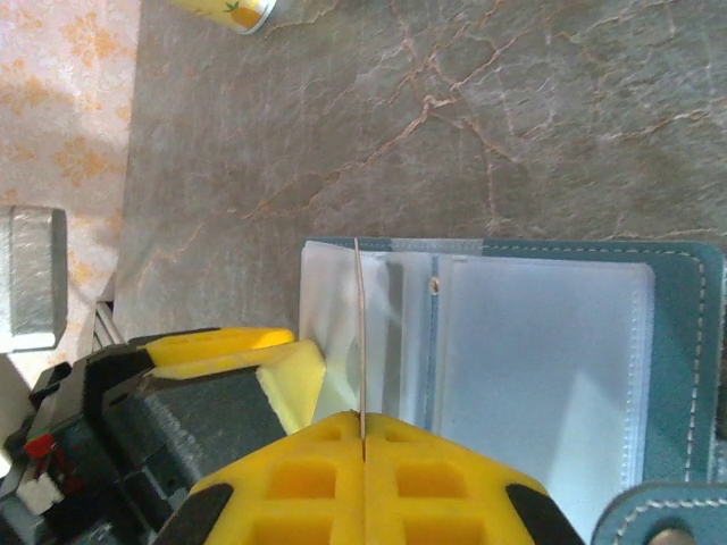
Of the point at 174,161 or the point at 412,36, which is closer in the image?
the point at 412,36

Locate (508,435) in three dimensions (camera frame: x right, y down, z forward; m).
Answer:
(0.040, 0.047, 0.125)

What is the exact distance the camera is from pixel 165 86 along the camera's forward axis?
396 millimetres

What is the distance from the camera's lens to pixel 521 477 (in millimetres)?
66

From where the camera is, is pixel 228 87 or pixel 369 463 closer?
pixel 369 463

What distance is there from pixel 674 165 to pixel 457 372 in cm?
8.1

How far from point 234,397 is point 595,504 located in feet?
0.348

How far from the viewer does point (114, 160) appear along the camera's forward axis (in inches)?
22.05

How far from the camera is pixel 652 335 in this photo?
3.94 inches

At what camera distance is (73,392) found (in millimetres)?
146

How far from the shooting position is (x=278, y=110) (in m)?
0.241

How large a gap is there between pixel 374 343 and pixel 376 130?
3.38 inches

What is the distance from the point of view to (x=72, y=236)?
0.554 metres

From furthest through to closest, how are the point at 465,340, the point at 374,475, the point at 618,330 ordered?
the point at 465,340 > the point at 618,330 > the point at 374,475

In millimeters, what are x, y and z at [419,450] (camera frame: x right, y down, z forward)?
(9, 30, 74)

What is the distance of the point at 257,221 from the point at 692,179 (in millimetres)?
208

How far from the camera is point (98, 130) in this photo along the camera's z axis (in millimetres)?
541

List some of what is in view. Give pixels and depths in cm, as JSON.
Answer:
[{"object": "teal-blue folding card holder", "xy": [687, 341], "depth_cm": 9.6}, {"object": "grey marbled table", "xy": [454, 136], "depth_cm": 15.1}]
